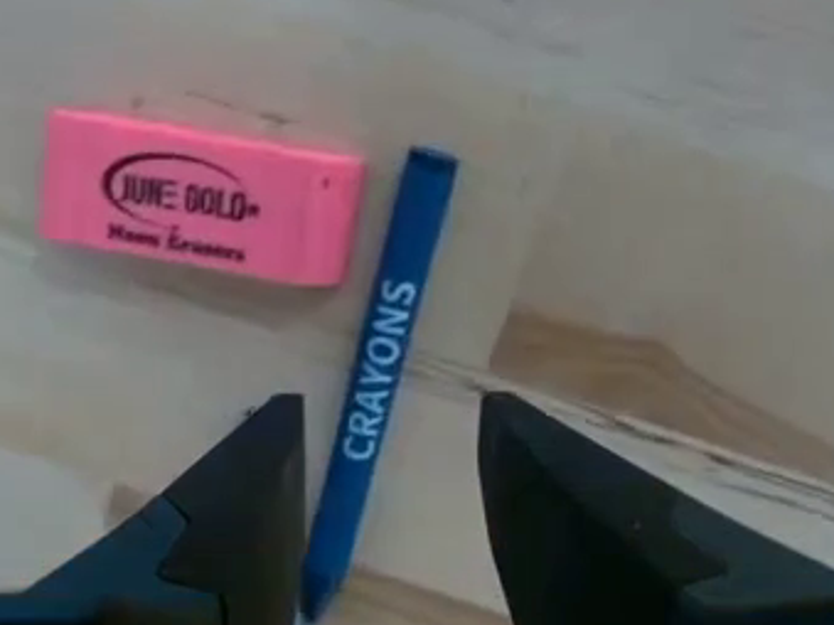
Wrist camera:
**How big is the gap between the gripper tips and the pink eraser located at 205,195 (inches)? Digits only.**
1.9

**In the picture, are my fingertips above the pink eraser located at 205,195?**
no

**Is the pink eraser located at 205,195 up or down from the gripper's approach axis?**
up

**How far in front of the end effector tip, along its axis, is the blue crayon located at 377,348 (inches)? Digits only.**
0.8

